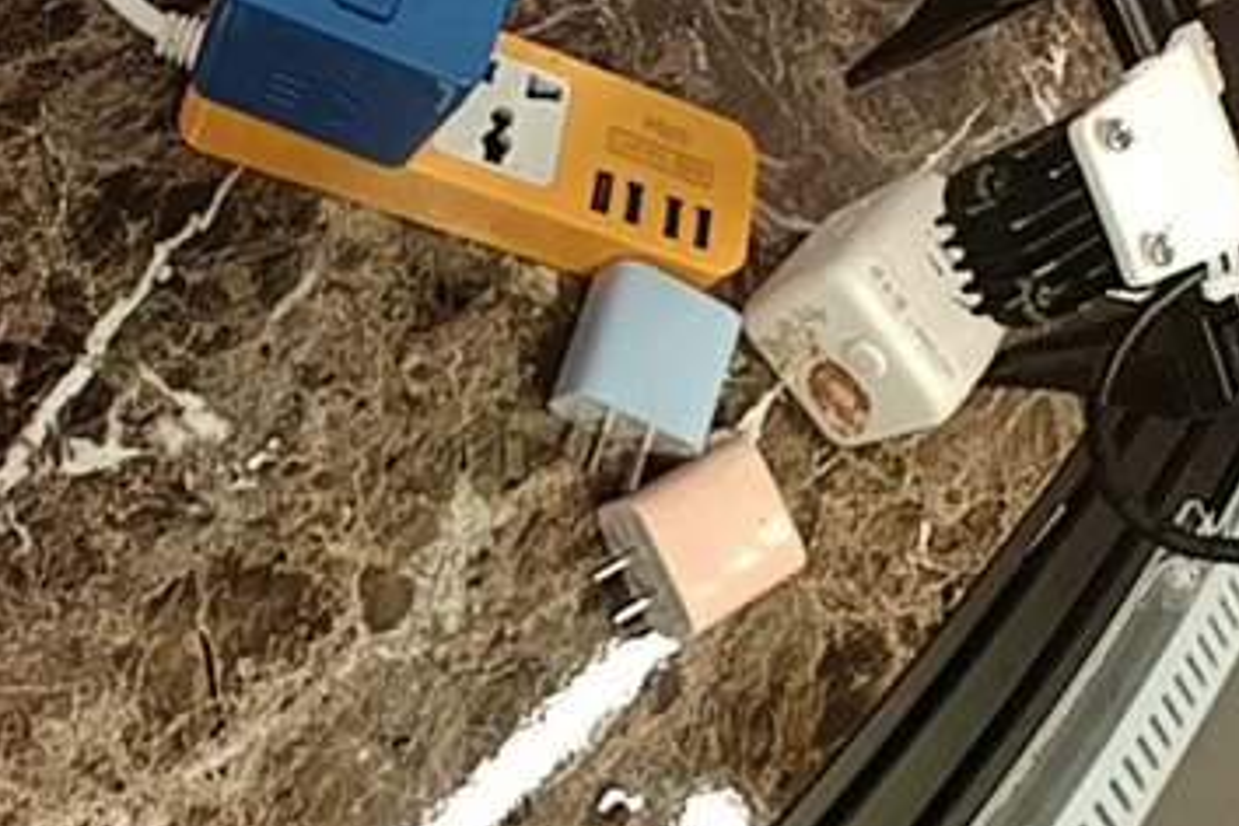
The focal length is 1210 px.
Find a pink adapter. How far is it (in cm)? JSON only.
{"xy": [698, 540], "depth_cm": 31.4}
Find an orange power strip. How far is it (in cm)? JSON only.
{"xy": [575, 166], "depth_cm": 32.1}
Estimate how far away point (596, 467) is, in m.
0.34
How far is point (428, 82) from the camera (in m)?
0.25
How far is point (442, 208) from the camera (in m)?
0.32
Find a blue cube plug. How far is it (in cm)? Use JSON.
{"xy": [358, 22], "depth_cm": 23.8}
